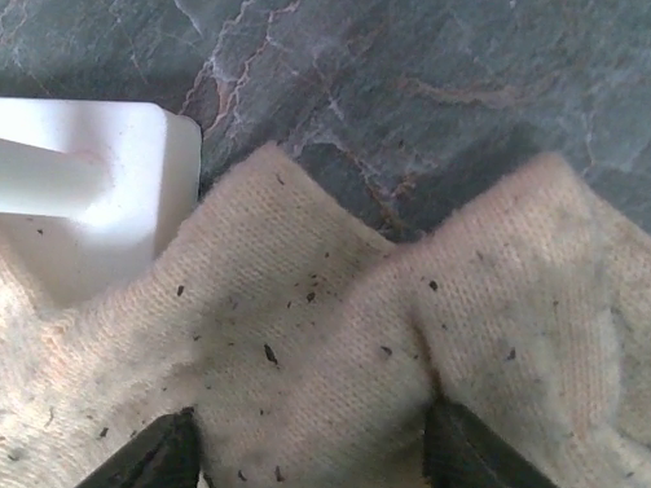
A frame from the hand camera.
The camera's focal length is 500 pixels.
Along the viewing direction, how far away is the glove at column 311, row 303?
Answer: 10.4 cm
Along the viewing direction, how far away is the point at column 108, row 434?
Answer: 11.0 cm
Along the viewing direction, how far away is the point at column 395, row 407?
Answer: 9.6 cm
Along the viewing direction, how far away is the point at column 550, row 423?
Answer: 9.3 cm
